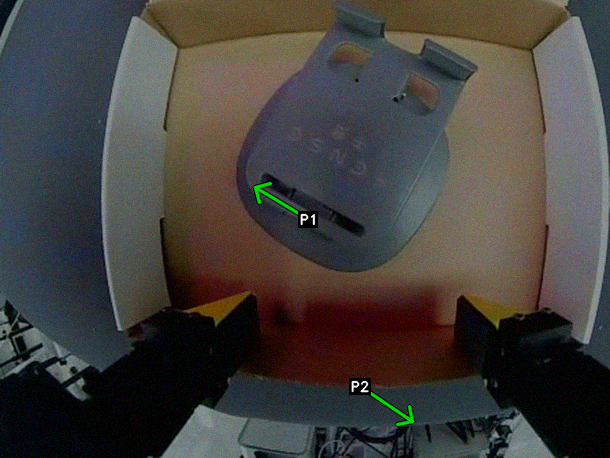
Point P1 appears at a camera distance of 10.0 cm.
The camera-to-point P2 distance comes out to 12.6 cm.
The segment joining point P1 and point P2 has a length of 14.4 cm.
